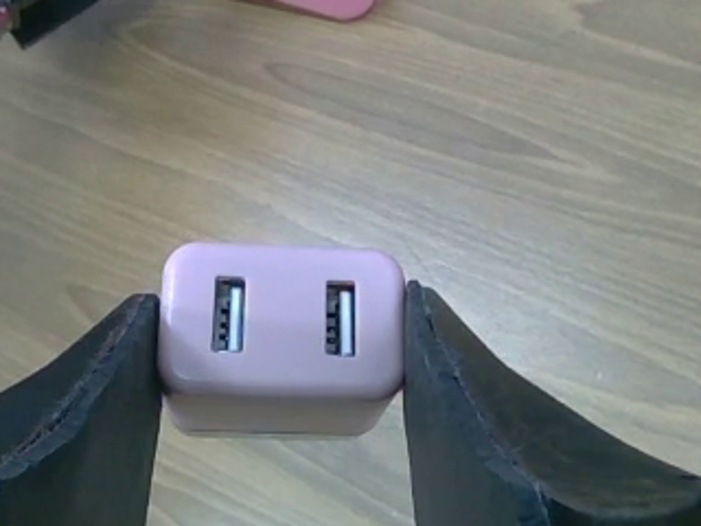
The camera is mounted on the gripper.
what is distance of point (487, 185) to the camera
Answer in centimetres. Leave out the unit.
38.8
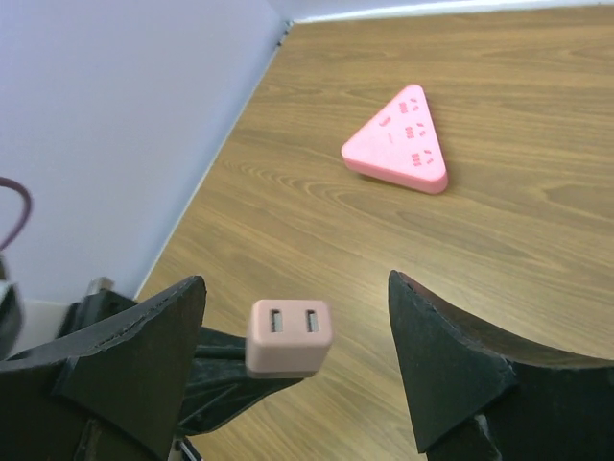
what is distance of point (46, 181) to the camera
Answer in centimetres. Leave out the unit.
59.8
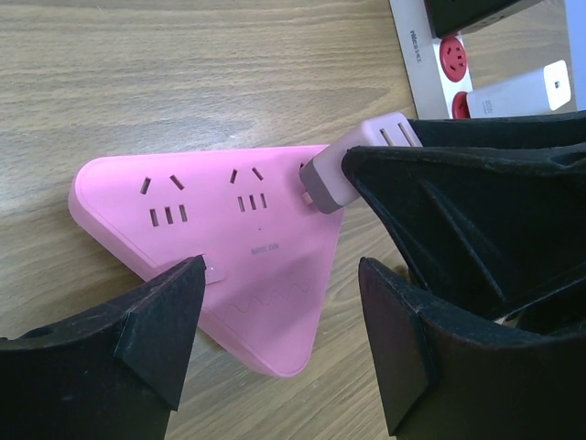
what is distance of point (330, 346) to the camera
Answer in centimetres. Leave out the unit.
25.1
